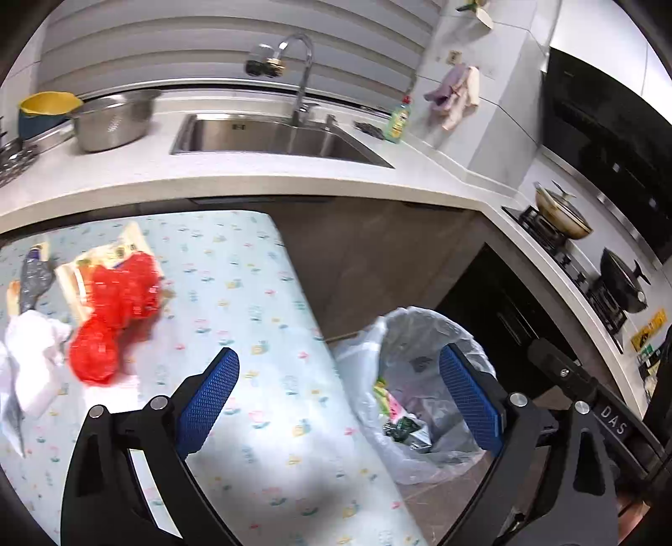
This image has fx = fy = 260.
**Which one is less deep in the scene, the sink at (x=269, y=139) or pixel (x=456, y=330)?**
pixel (x=456, y=330)

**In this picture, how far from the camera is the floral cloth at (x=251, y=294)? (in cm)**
32 centimetres

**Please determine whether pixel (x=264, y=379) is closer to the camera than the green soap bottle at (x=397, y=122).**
yes

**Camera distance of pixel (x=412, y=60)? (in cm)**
87 centimetres

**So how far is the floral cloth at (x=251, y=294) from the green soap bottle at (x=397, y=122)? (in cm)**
95 centimetres

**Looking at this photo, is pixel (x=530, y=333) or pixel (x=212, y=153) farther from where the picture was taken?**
pixel (x=530, y=333)

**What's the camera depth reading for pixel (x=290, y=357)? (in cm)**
27 centimetres

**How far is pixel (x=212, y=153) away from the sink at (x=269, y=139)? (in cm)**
44 centimetres

